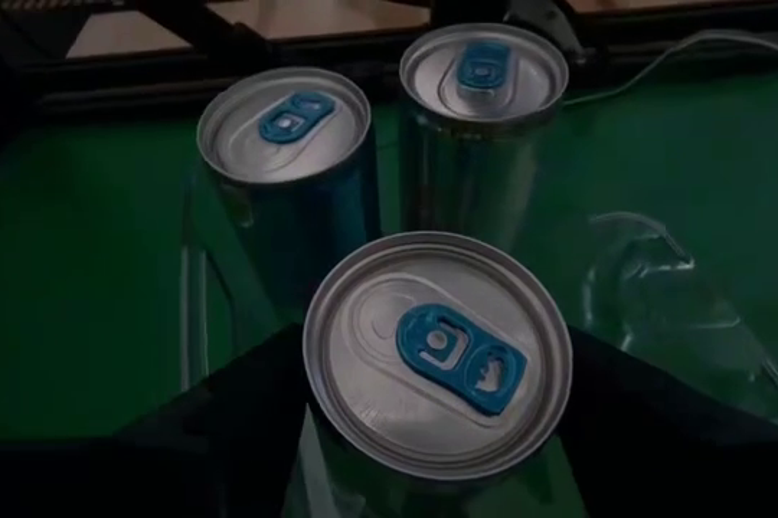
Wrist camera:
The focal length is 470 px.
At which pixel can you see a silver-blue soda can, and how far away, in cm? Answer in JSON. Answer: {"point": [438, 353], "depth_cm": 8}
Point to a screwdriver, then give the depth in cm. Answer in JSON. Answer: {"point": null, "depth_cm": null}
